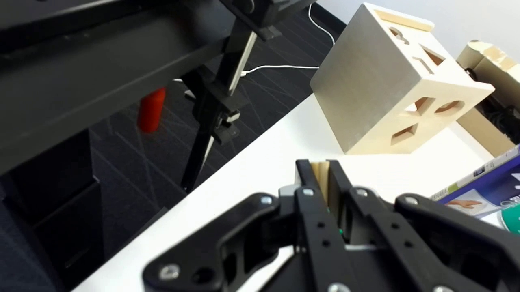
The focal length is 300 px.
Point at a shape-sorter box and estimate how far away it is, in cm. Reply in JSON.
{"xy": [365, 81], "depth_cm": 37.8}
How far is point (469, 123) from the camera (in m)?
0.60
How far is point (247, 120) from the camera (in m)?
1.52
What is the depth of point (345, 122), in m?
0.41
